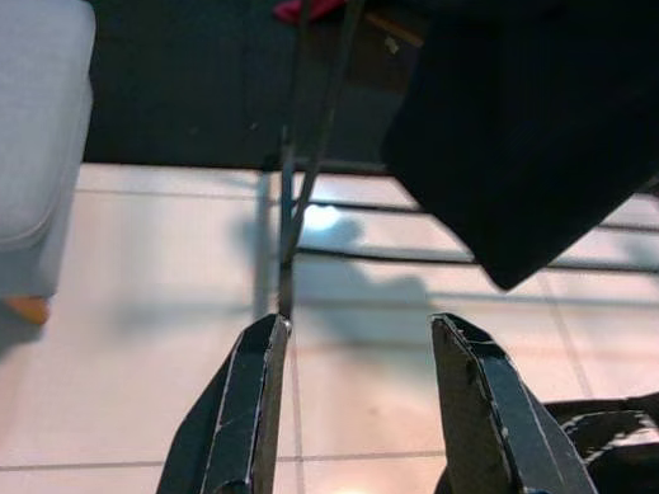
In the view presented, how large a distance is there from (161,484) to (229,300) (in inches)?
35.18

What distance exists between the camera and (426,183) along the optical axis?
0.756m

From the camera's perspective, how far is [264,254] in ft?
3.357

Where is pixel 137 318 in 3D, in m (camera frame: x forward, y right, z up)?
(0.895, -0.337, -0.125)

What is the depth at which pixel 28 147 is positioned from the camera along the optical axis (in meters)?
0.643

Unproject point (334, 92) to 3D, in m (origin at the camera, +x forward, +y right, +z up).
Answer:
(0.549, 0.005, 0.165)

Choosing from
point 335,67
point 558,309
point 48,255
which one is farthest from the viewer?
point 558,309

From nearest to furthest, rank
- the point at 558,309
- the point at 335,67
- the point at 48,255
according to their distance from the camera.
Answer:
1. the point at 335,67
2. the point at 48,255
3. the point at 558,309

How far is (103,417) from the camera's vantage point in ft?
2.584

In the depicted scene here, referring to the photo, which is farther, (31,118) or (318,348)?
(318,348)

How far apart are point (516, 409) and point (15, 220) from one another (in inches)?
25.78

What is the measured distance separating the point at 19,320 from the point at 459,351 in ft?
3.131

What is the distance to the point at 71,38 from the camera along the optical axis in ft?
2.682

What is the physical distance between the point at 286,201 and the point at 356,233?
228 mm

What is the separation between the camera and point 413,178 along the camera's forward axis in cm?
77.4

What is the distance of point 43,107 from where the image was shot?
2.280 feet

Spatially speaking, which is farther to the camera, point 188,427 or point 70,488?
point 70,488

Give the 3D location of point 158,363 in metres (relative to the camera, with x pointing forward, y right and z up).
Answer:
(0.849, -0.286, -0.195)

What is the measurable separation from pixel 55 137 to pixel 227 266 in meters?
0.399

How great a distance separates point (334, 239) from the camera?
3.525 ft

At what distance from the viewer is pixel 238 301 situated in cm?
94.5

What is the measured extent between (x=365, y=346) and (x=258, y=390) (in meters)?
0.869
